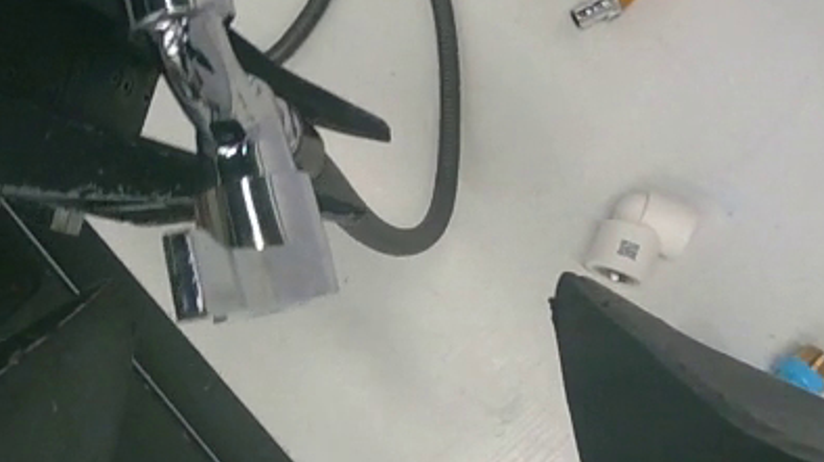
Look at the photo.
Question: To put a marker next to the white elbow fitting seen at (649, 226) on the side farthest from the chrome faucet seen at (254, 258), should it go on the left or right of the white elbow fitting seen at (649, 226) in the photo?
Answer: right

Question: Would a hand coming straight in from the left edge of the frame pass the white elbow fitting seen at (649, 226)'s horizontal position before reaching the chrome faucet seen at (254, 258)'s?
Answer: no

